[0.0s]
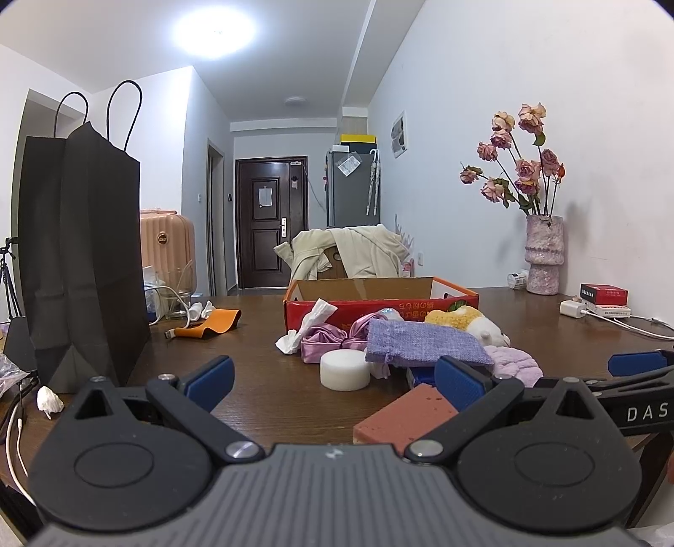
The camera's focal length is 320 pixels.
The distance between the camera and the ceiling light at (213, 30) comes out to 1.86 m.
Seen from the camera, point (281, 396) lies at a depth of 0.33 m.
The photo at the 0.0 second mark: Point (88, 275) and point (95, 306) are 0.03 m apart.
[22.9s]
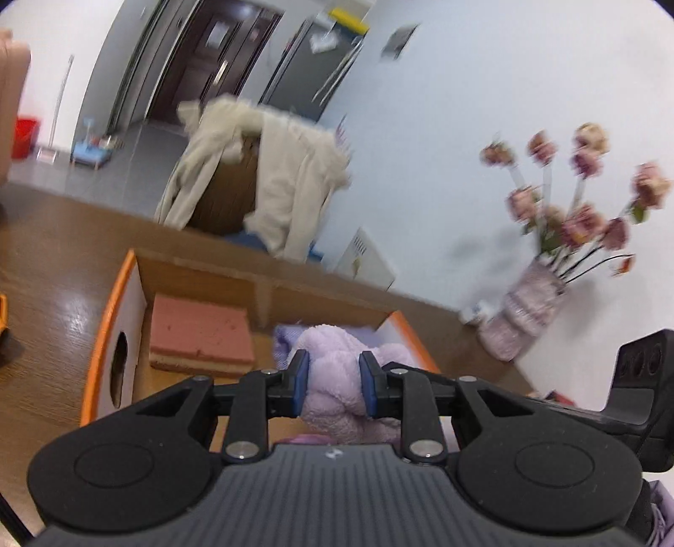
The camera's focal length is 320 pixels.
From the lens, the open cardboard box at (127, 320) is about 0.22 m away.
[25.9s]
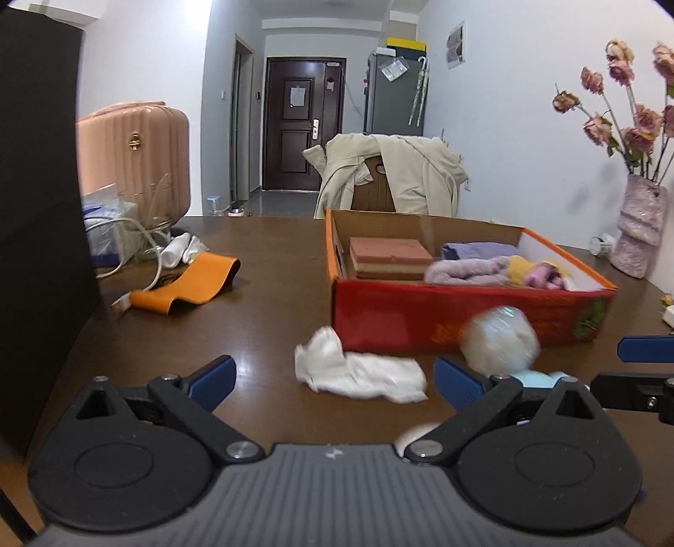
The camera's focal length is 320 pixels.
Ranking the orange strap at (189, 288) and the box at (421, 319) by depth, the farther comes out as the orange strap.
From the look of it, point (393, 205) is 1.10 m from the camera.
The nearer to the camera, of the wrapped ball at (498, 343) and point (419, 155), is the wrapped ball at (498, 343).
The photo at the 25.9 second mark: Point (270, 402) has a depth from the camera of 0.21 m.
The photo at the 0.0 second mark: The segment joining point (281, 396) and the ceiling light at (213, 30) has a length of 2.87 m.
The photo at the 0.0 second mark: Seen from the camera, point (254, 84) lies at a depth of 3.06 m.
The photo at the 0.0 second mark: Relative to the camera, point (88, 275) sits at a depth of 0.27 m.
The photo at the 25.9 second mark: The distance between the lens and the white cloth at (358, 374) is 0.23 m.
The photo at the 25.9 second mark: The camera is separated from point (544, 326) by 0.26 m.
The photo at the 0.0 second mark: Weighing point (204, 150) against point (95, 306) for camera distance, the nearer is point (95, 306).
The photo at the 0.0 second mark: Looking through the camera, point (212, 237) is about 3.92 m away.
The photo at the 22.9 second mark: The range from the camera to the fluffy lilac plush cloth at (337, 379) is 0.12 m.
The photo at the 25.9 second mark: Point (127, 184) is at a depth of 0.40 m.
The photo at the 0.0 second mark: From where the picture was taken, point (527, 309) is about 0.64 m away.
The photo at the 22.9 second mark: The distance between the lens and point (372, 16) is 2.25 m.
